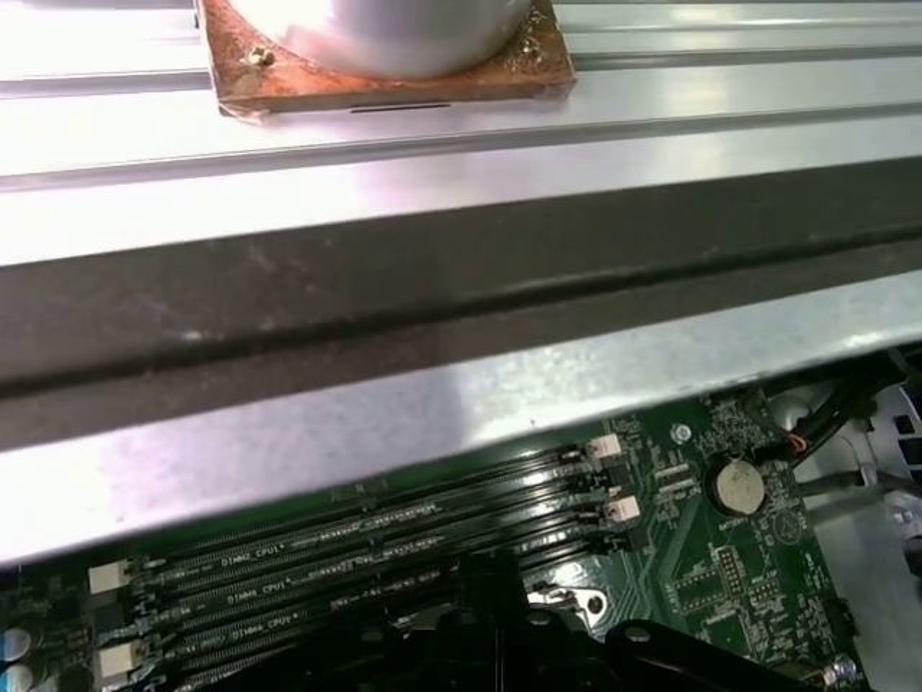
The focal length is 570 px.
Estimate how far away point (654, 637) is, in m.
0.103
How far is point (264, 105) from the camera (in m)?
0.227
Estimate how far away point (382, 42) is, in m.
0.223
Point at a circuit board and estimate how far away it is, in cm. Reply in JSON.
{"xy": [607, 508], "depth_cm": 18.4}
